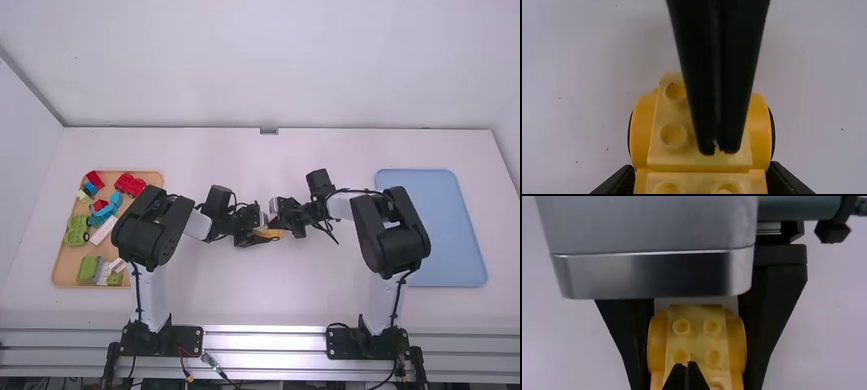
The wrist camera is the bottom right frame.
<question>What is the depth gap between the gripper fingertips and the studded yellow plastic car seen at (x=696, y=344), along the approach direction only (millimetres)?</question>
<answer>13 mm</answer>
